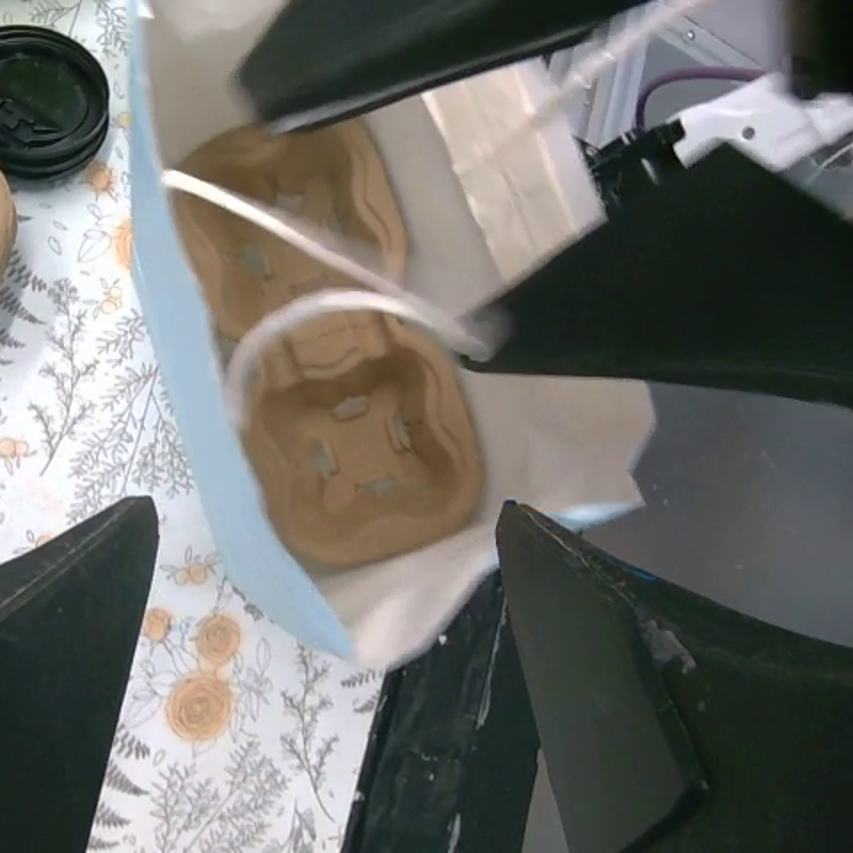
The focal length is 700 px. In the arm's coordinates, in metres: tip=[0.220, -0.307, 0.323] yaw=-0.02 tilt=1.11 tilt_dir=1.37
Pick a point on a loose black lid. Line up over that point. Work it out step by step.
Loose black lid: pixel (27, 103)
Spot straight below the gripper: (167, 552)
Offset right in the image: about -0.100 m
Offset up in the image: about 0.263 m
Image right, in the arm's axes = (cos(yaw), sin(yaw)) = (cos(-0.02), sin(-0.02)) = (1.000, -0.020)
Image up, in the arm's axes = (-sin(yaw), cos(yaw)) = (0.020, 1.000)
Move = offset right * image right + offset up * image up = -0.100 * (1.000, -0.020) + 0.263 * (0.020, 1.000) = (-0.095, 0.265) m
Target = tip + move = (0.220, -0.307) + (-0.095, 0.265) = (0.125, -0.042) m
Length of the move = sqrt((-0.095)^2 + 0.265^2) = 0.282 m
Lined up to begin with (within 0.02 m)? 0.282 >= 0.02, so no
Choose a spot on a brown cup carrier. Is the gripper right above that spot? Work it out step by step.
Brown cup carrier: pixel (343, 432)
Spot straight below the gripper: (167, 552)
Offset right in the image: about 0.078 m
Offset up in the image: about 0.062 m
Image right, in the arm's axes = (cos(yaw), sin(yaw)) = (cos(-0.02), sin(-0.02)) = (1.000, -0.020)
Image up, in the arm's axes = (-sin(yaw), cos(yaw)) = (0.020, 1.000)
Move = offset right * image right + offset up * image up = 0.078 * (1.000, -0.020) + 0.062 * (0.020, 1.000) = (0.079, 0.060) m
Target = tip + move = (0.220, -0.307) + (0.079, 0.060) = (0.299, -0.247) m
Length of the move = sqrt(0.079^2 + 0.060^2) = 0.099 m
Lined up (within 0.02 m)? 0.099 >= 0.02, so no
